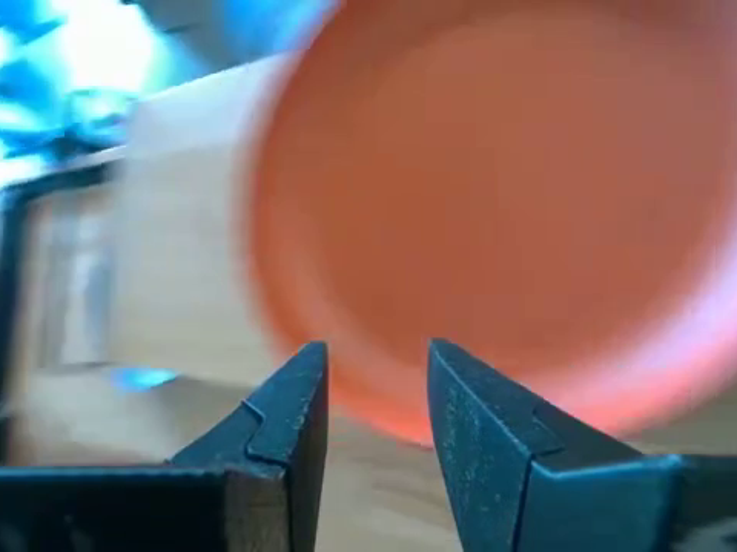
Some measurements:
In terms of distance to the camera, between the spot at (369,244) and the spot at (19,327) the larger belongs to the spot at (19,327).
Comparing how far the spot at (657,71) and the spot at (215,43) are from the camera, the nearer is the spot at (657,71).
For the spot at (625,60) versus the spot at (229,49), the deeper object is the spot at (229,49).
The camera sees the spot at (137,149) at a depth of 36 cm.
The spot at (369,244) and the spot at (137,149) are 23 cm apart.
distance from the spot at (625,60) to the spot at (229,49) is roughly 192 cm
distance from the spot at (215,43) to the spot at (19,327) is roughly 154 cm
